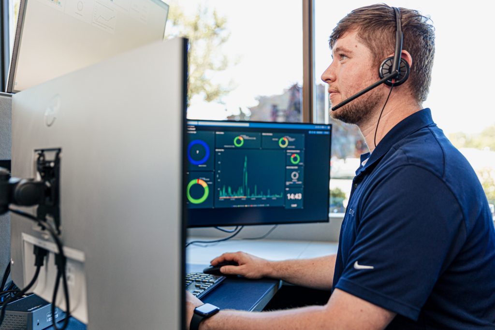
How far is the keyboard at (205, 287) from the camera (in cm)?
116.2
